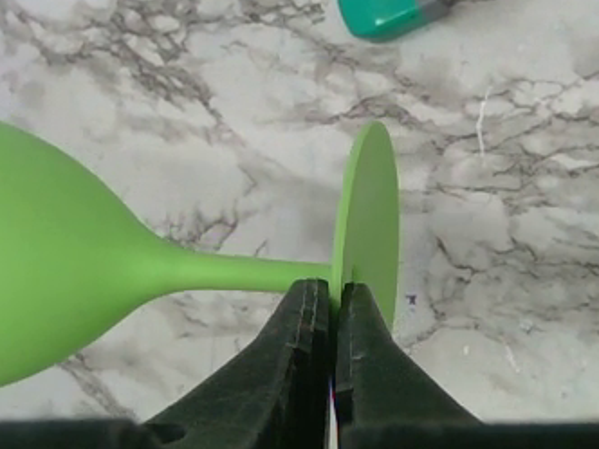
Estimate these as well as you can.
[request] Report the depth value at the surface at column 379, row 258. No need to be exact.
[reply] 17 cm
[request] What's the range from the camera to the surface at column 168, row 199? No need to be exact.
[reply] 46 cm
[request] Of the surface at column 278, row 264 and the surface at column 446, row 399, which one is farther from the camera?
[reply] the surface at column 278, row 264
